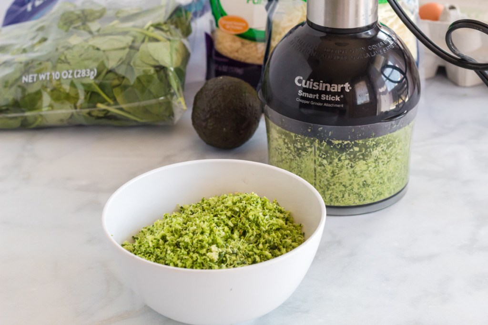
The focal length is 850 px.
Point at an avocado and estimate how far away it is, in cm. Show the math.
Location: (226, 112)
Opposite edges: (216, 147), (236, 78)
Size in the image = sqrt((236 - 216)^2 + (147 - 78)^2) = 72 px
Real size: about 6.1 cm
Distance from the camera = focal length * real size / size in the image = 850 * 6.1 / 72 = 72.0 cm
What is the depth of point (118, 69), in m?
0.767
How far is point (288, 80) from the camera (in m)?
0.612
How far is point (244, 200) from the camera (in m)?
0.581
